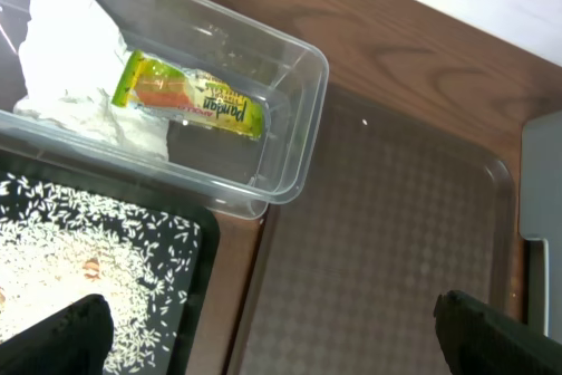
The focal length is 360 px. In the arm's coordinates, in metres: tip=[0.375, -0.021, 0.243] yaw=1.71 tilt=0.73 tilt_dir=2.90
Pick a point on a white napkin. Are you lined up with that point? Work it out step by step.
White napkin: pixel (74, 54)
Going straight down, the gripper lands at: (182, 276)
Error right in the image ≈ -0.103 m
Error up in the image ≈ 0.180 m
Image right, in the arm's axes = (cos(yaw), sin(yaw)) = (cos(1.71), sin(1.71)) = (-0.139, 0.990)
Image up, in the arm's axes = (-sin(yaw), cos(yaw)) = (-0.990, -0.139)
Move = error right × image right + error up × image up = -0.103 × (-0.139, 0.990) + 0.180 × (-0.990, -0.139) = (-0.164, -0.127) m
Goal = tip + move = (0.375, -0.021) + (-0.164, -0.127) = (0.211, -0.148) m
Distance to move = √((-0.164)² + (-0.127)²) = 0.207 m
Lined up (within 0.02 m)? 0.207 ≥ 0.02, so no
